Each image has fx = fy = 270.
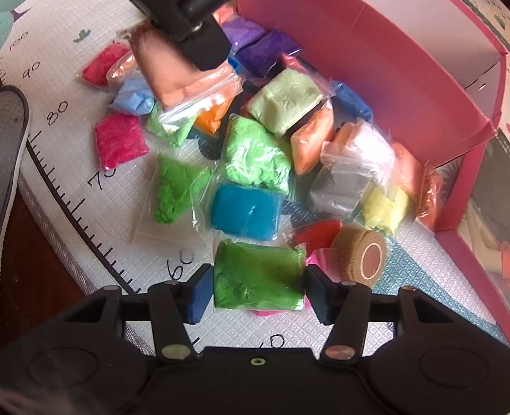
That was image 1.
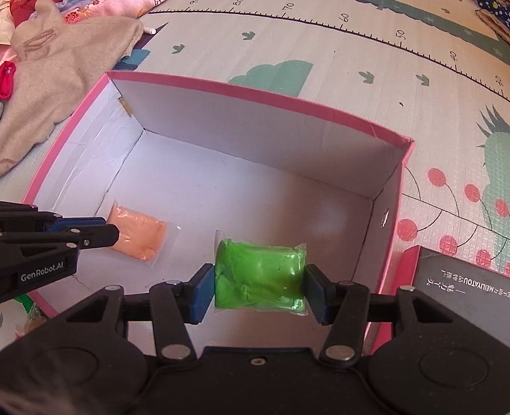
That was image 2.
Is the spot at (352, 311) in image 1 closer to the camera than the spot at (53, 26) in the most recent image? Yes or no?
yes
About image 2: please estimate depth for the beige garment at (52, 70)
around 33.3cm
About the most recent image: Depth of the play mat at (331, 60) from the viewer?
around 34.0cm
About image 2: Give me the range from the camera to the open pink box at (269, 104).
around 19.4cm
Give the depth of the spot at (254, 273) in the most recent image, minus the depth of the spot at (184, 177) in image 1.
-6.5cm
